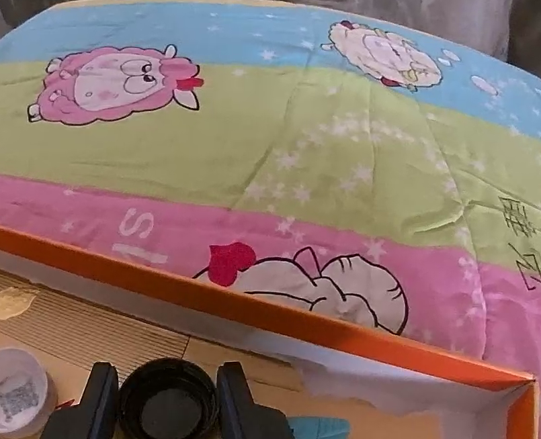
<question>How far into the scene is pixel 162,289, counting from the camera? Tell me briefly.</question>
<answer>I'd estimate 5 inches.</answer>
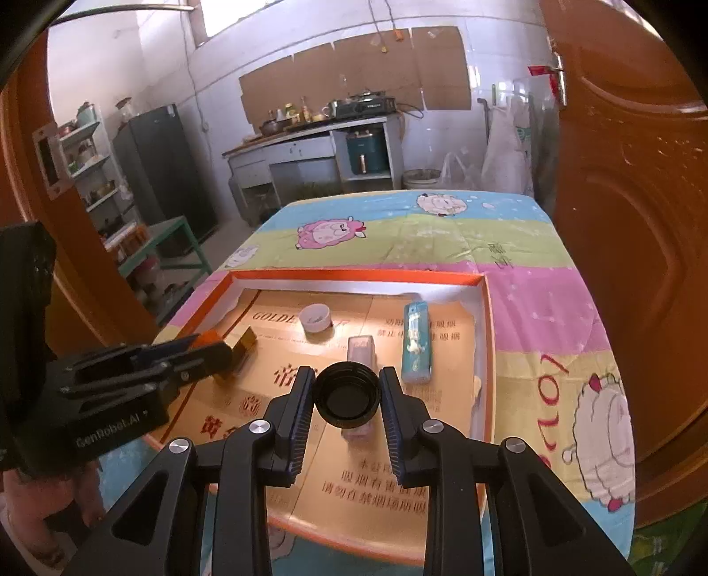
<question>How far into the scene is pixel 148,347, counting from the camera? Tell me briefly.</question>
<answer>I'd estimate 6 inches.</answer>
